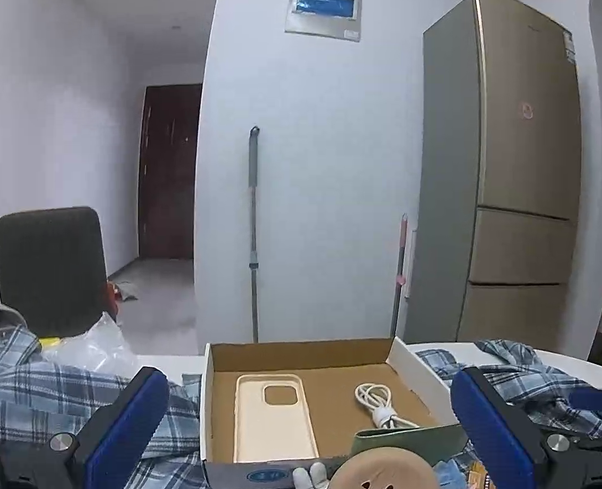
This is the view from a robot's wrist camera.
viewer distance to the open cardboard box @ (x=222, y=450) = 0.249 metres
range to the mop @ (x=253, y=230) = 1.339 metres
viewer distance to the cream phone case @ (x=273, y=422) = 0.292 metres
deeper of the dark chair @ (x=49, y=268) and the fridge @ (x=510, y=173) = The fridge
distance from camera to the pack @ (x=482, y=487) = 0.187 metres
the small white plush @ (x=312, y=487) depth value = 0.197 metres
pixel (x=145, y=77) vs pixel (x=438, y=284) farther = Pixel (x=145, y=77)
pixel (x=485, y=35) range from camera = 0.837 metres
